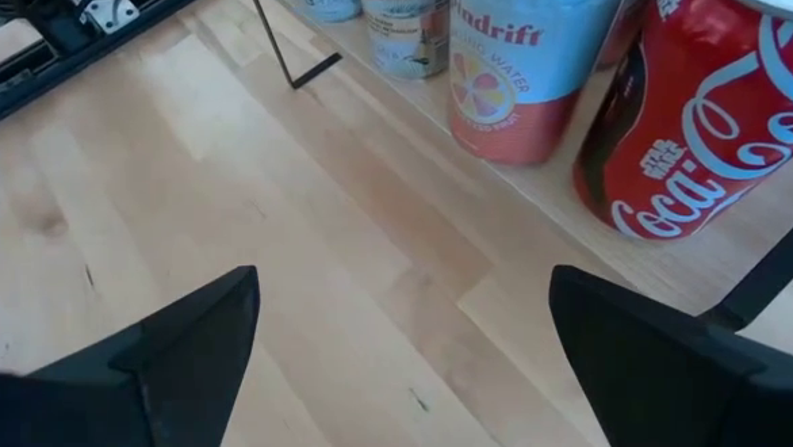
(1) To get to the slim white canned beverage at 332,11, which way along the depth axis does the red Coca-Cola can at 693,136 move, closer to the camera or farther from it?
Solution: farther
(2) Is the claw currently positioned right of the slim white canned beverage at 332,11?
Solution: yes
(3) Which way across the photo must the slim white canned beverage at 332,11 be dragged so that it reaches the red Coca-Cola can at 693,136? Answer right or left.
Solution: right
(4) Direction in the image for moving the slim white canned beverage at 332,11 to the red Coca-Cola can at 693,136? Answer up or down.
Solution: down
